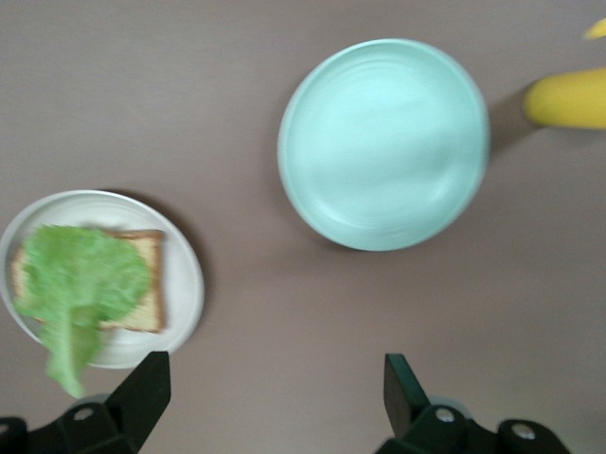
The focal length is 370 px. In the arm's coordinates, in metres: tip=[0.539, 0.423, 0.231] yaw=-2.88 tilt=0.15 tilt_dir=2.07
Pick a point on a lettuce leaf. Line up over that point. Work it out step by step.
Lettuce leaf: at (89, 276)
Going straight down, the gripper lands at: (285, 228)
Error right in the picture ≈ -0.188 m
Error up in the picture ≈ -0.032 m
Picture right, in the arm's axes = (cos(yaw), sin(yaw)) = (cos(-2.88), sin(-2.88)) = (-0.966, -0.259)
Picture up, in the arm's axes = (-sin(yaw), cos(yaw)) = (0.259, -0.966)
Move = error right · picture right + error up · picture up = -0.188 · (-0.966, -0.259) + (-0.032) · (0.259, -0.966) = (0.173, 0.080) m
New position = tip + move = (0.539, 0.423) + (0.173, 0.080) = (0.712, 0.503) m
Distance to move = √(0.173² + 0.080²) = 0.191 m
Already lined up (within 0.02 m)? 0.191 ≥ 0.02, so no
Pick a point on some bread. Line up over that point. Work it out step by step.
Bread: at (148, 317)
Going straight down, the gripper lands at: (285, 228)
Error right in the picture ≈ -0.148 m
Error up in the picture ≈ -0.090 m
Picture right, in the arm's axes = (cos(yaw), sin(yaw)) = (cos(-2.88), sin(-2.88)) = (-0.966, -0.259)
Picture up, in the arm's axes = (-sin(yaw), cos(yaw)) = (0.259, -0.966)
Move = error right · picture right + error up · picture up = -0.148 · (-0.966, -0.259) + (-0.090) · (0.259, -0.966) = (0.120, 0.125) m
New position = tip + move = (0.539, 0.423) + (0.120, 0.125) = (0.659, 0.548) m
Distance to move = √(0.120² + 0.125²) = 0.173 m
Already lined up (within 0.02 m)? 0.173 ≥ 0.02, so no
